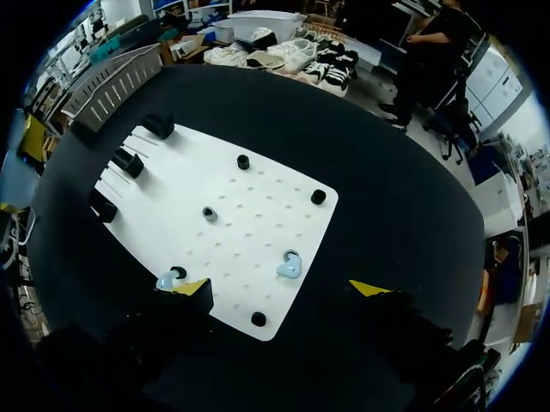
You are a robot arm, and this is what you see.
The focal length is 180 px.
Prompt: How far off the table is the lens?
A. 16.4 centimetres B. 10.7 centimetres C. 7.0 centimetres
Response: A.

